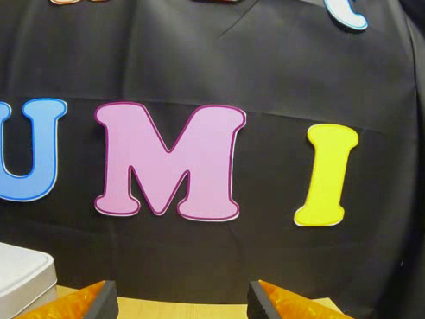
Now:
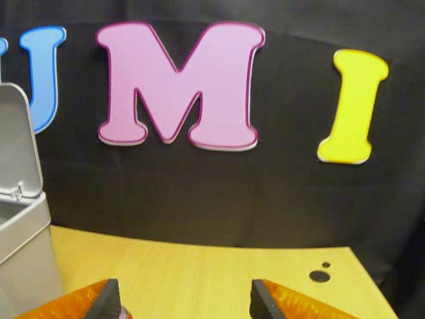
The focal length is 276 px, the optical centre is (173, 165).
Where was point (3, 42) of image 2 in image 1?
[6, 107]
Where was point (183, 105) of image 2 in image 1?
[173, 182]
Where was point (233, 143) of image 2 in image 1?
[218, 216]
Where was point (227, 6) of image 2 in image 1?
[214, 87]
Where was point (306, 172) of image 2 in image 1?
[284, 236]
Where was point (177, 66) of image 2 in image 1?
[168, 147]
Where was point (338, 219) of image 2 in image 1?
[316, 274]
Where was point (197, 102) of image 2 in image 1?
[185, 179]
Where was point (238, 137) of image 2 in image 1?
[222, 210]
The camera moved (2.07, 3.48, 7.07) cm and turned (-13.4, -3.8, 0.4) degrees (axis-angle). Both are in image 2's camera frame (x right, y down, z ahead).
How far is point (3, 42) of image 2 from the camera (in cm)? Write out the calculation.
Match in image 1: (6, 107)
Lens distortion: too large to triangulate
Depth: about 54.1 cm
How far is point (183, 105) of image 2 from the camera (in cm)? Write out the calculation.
Match in image 1: (173, 182)
Lens distortion: too large to triangulate
Depth: about 58.7 cm
